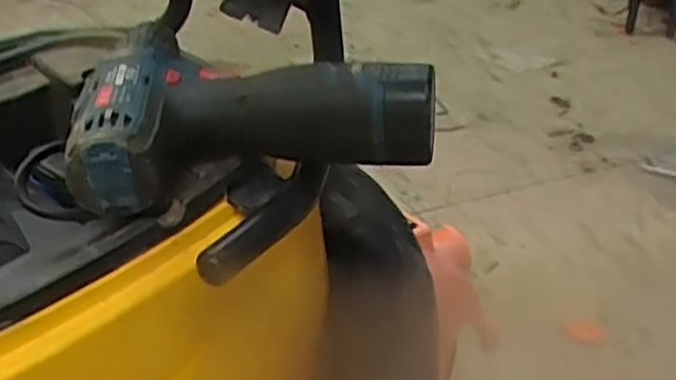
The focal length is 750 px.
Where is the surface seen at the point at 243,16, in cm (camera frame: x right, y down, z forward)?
(-6.5, -11.9, 51.3)

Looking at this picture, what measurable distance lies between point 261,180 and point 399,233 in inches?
7.40

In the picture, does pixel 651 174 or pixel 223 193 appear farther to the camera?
pixel 651 174

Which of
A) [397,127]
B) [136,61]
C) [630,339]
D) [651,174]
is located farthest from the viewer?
[651,174]

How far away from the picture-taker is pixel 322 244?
477mm

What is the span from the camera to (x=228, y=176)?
38.6 centimetres

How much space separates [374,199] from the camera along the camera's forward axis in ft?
1.85

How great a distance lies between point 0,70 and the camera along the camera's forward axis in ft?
1.72

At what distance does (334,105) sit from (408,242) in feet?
0.75

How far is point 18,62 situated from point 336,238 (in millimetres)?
259

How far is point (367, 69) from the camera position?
0.36 m

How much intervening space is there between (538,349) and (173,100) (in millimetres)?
1191

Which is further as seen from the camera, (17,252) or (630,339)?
(630,339)

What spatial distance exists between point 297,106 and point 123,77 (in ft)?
0.31

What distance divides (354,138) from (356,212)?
0.565 ft

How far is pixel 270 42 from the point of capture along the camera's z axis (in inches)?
19.61

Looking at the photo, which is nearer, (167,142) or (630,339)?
(167,142)

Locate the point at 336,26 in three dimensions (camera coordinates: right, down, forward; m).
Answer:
(-0.001, -0.095, 0.432)

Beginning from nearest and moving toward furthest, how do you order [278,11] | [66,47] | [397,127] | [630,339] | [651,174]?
[397,127] → [278,11] → [66,47] → [630,339] → [651,174]

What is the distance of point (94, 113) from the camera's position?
36.2 cm

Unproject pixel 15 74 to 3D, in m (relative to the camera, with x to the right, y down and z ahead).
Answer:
(-0.225, -0.081, 0.521)

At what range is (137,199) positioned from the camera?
355 millimetres

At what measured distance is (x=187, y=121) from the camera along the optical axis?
382 millimetres
